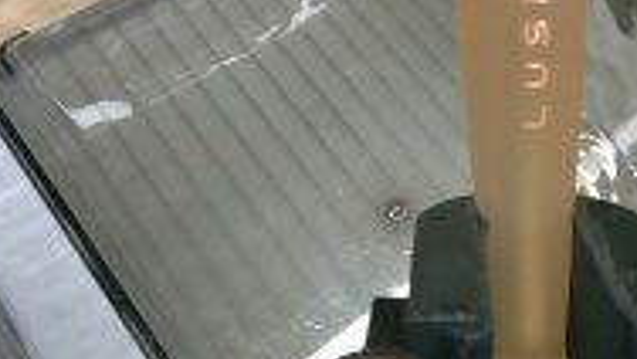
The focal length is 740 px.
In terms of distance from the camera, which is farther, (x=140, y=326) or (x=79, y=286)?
(x=79, y=286)

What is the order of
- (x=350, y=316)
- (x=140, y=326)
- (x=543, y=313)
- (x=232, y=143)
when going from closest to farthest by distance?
(x=543, y=313) < (x=140, y=326) < (x=350, y=316) < (x=232, y=143)

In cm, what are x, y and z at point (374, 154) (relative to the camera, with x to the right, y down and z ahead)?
(1.9, -0.8, 24.5)

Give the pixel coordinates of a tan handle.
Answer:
(523, 89)

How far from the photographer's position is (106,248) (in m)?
0.233

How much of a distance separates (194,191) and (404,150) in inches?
2.67

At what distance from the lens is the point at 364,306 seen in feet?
0.727

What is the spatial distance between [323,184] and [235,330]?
53 millimetres

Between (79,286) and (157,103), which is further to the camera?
(157,103)

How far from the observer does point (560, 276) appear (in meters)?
0.087

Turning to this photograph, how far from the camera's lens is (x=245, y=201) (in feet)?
0.789

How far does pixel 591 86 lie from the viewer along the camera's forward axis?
0.231m

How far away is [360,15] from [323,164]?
0.062 m

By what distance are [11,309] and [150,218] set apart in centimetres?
4.5

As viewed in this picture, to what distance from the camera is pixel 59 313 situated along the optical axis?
23.0 cm

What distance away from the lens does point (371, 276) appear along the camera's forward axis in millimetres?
226

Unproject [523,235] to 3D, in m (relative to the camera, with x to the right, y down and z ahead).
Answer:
(0.025, 0.007, 0.086)

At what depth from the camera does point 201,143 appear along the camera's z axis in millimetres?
251
